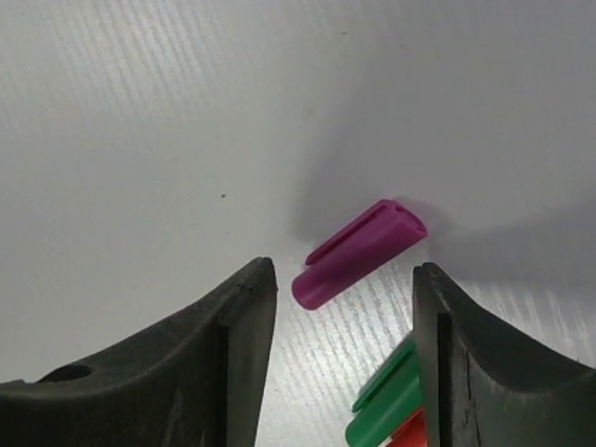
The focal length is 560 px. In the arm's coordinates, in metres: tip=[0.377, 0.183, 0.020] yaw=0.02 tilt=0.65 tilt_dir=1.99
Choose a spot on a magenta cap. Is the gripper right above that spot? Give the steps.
Magenta cap: pixel (388, 229)
Going straight down, the gripper lands at: (358, 262)
Gap right in the picture ≈ 0.008 m
Gap up in the picture ≈ 0.010 m
Picture right, in the arm's axes = (cos(yaw), sin(yaw)) = (cos(0.02), sin(0.02)) = (1.000, 0.020)
Picture up, in the arm's axes = (-sin(yaw), cos(yaw)) = (-0.020, 1.000)
Move = gap right × picture right + gap up × picture up = 0.008 × (1.000, 0.020) + 0.010 × (-0.020, 1.000) = (0.008, 0.010) m
Goal = tip + move = (0.377, 0.183) + (0.008, 0.010) = (0.385, 0.193) m
Distance to move = √(0.008² + 0.010²) = 0.013 m
Lined up (within 0.02 m)? 0.013 < 0.02, so yes
